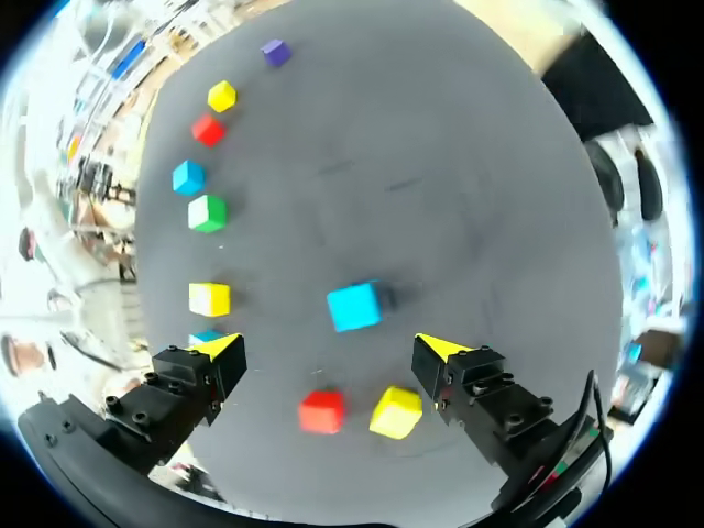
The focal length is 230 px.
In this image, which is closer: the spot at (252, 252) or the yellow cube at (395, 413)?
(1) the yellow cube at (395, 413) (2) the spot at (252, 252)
1
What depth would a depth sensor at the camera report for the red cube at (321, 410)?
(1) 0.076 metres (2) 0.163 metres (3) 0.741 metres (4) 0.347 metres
2
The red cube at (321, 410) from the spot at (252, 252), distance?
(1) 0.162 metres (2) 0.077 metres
1
